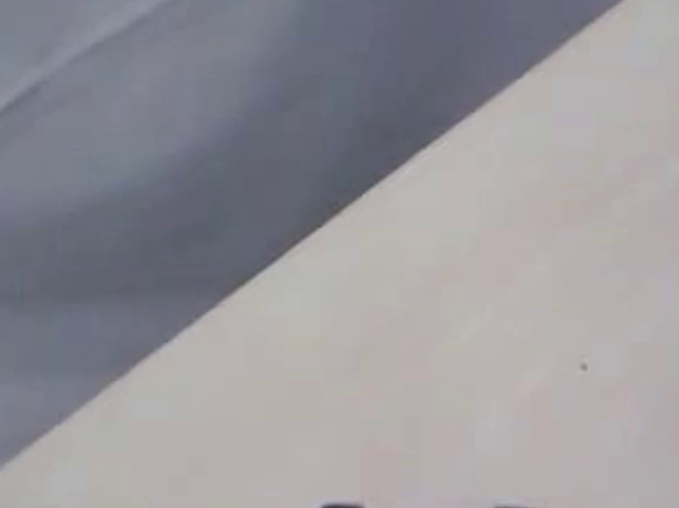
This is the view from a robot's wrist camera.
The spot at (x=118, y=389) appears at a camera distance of 33.8 centimetres.
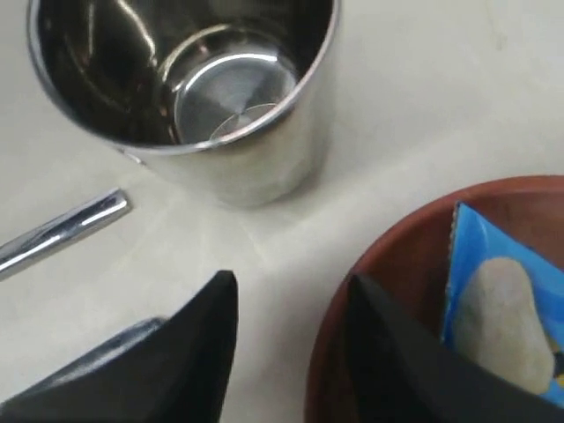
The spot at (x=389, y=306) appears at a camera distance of 9.8 centimetres.
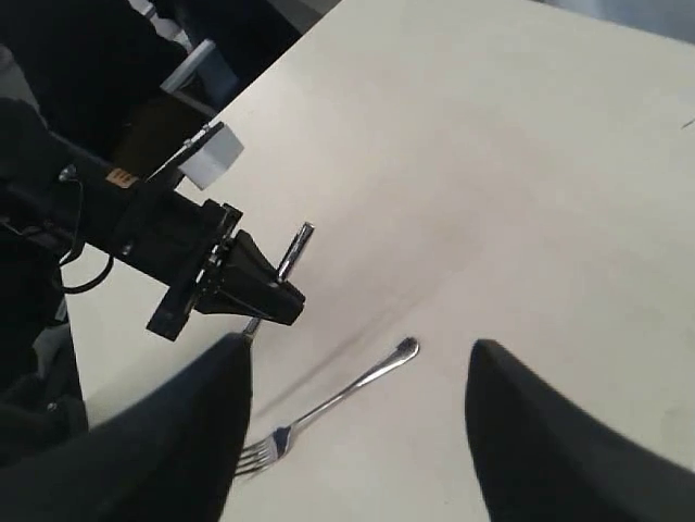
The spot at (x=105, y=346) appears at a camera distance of 66.7 centimetres.
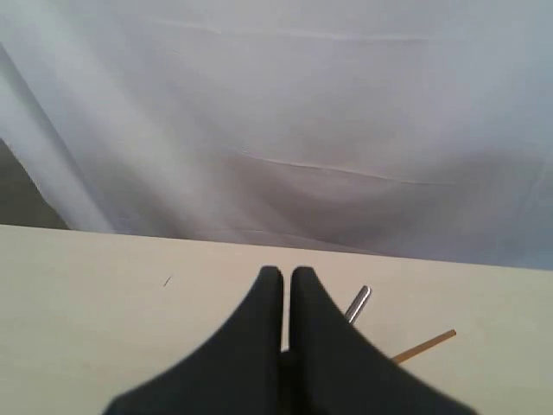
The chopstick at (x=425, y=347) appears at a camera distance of 47.1 centimetres.
